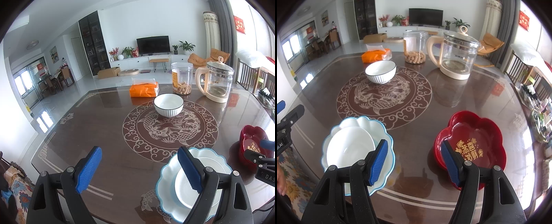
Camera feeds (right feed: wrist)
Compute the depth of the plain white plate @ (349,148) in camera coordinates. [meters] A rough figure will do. Roughly 0.19 m
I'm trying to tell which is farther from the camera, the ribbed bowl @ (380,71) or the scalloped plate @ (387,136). The ribbed bowl
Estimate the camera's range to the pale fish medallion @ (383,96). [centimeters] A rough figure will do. Roughly 33 cm
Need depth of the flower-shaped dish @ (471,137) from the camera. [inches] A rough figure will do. Roughly 9 in
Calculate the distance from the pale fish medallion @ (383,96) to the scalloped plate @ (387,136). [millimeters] Roughly 172 mm
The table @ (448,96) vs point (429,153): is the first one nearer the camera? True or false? False
